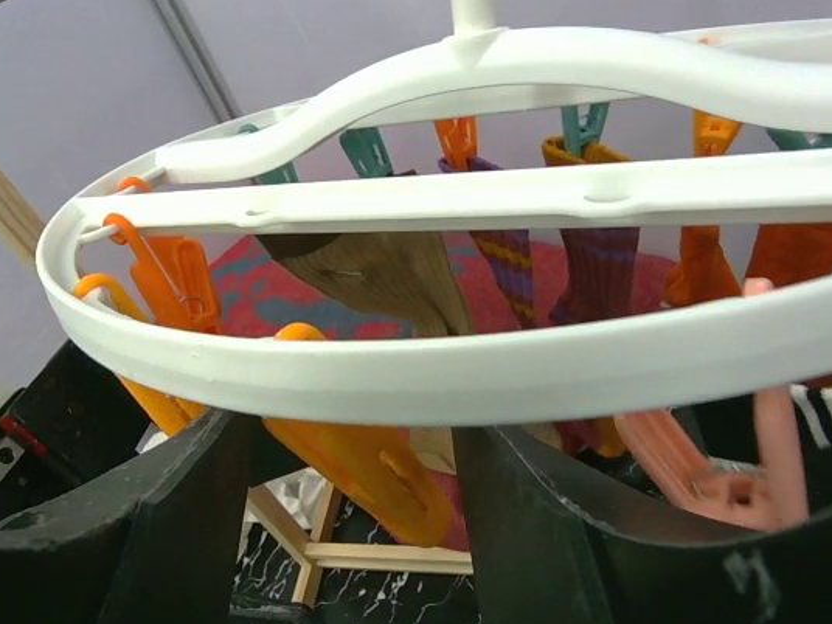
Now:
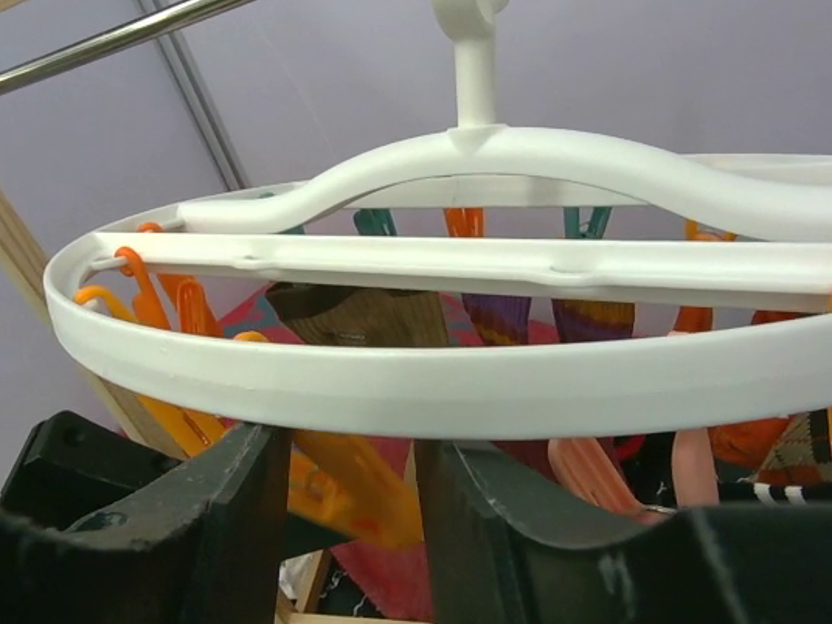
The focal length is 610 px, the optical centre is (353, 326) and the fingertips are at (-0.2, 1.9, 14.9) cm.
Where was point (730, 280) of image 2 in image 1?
[770, 196]
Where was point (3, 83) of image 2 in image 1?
out of view
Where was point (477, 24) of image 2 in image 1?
out of view
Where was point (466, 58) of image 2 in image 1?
out of view
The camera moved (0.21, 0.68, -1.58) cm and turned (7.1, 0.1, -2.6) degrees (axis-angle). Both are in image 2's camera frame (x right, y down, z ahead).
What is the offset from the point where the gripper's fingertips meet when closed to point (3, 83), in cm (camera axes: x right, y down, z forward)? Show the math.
Same point in image 1: out of view, so can't triangulate
Depth ≈ 29.6 cm
Right of the camera ≈ -17.2 cm
Down from the camera ≈ -12.0 cm
From the fingertips = (right, down, depth) - fingertips = (-17.2, -12.0, 29.6) - (-0.2, 1.9, 14.9) = (-17.0, -13.9, 14.7) cm
Between the fingers? no
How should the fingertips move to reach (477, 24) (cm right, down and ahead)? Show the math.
Same point in image 1: out of view, so can't triangulate
Depth ≈ 21.5 cm
Right of the camera ≈ 4.4 cm
Down from the camera ≈ -10.8 cm
From the fingertips = (right, down, depth) - fingertips = (4.4, -10.8, 21.5) - (-0.2, 1.9, 14.9) = (4.6, -12.7, 6.6) cm
Between the fingers? no
